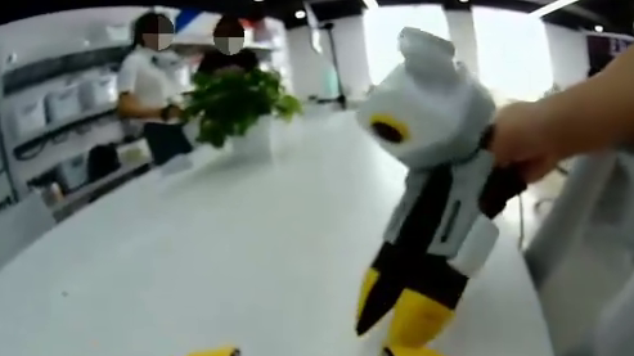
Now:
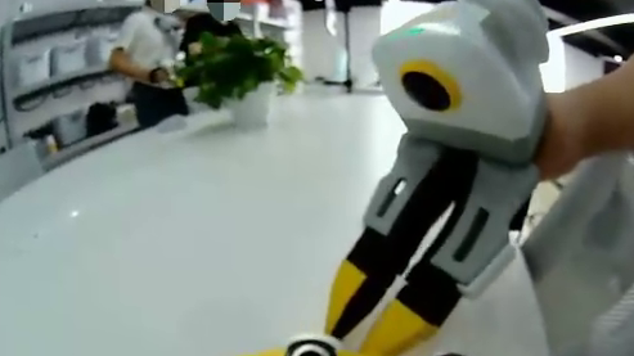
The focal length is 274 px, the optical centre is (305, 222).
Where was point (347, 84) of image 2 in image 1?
[341, 99]
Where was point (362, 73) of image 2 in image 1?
[353, 86]
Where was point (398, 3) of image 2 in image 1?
[377, 9]
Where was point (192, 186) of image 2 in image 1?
[212, 231]
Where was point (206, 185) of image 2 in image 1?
[225, 229]
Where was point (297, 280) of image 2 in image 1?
[327, 314]
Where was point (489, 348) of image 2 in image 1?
[499, 351]
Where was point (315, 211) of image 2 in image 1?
[333, 245]
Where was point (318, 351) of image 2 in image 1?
out of view
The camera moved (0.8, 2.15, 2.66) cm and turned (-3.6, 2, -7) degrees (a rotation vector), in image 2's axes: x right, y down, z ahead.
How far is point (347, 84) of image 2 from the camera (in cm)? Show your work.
Same point in image 1: (341, 99)
Lens distortion: too large to triangulate
Depth by eye ≈ 183.8 cm
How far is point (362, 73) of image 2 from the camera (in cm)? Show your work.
Same point in image 1: (353, 86)
Lens distortion: too large to triangulate
Depth by eye ≈ 441.8 cm
